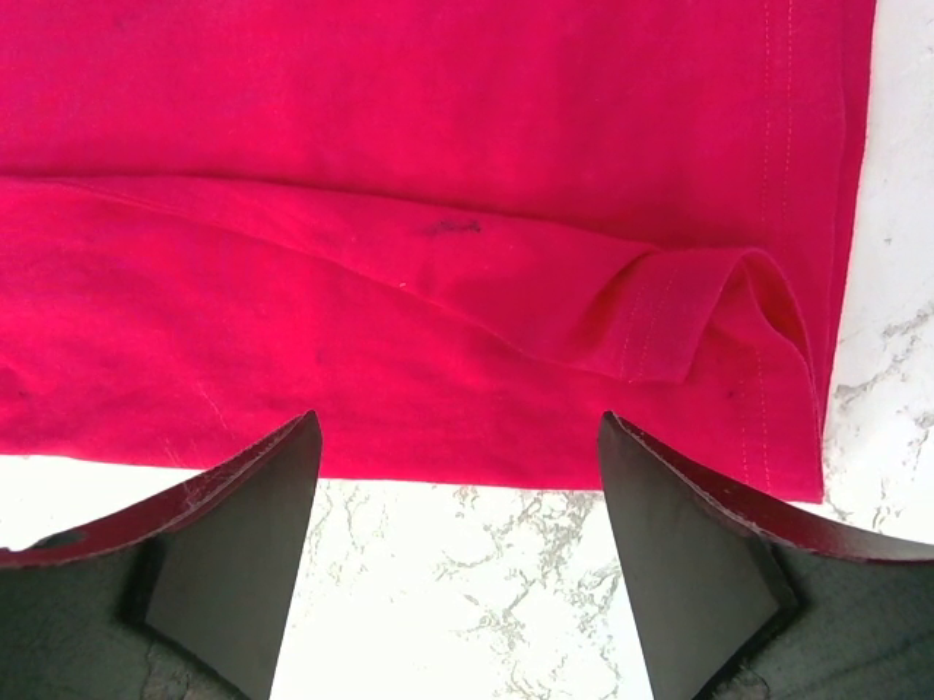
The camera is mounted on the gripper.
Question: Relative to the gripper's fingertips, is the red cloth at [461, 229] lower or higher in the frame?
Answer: higher

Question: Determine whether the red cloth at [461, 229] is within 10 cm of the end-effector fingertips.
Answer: yes

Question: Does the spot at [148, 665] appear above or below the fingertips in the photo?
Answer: below

